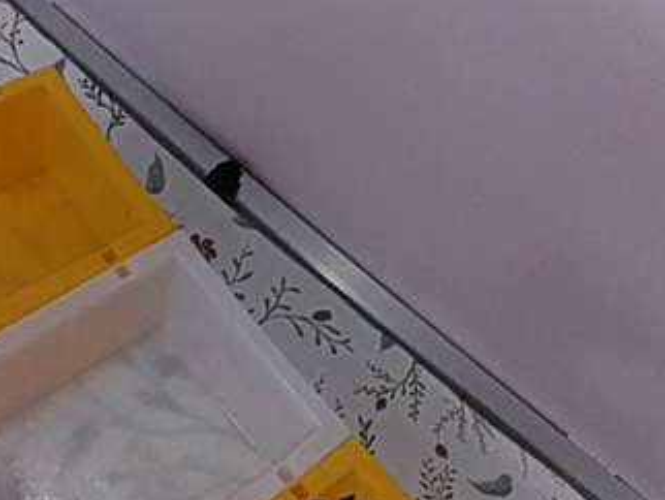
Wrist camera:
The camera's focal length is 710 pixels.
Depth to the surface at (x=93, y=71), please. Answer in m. Around 0.464 meters.
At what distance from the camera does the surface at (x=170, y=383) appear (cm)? Around 35.7 centimeters.
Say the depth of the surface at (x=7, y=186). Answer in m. The camera is 0.379 meters from the surface at (x=7, y=186).
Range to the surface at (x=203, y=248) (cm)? The surface at (x=203, y=248) sits about 40.8 centimeters away.
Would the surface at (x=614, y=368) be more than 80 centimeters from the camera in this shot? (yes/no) No
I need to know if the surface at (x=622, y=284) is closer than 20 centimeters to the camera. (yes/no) No
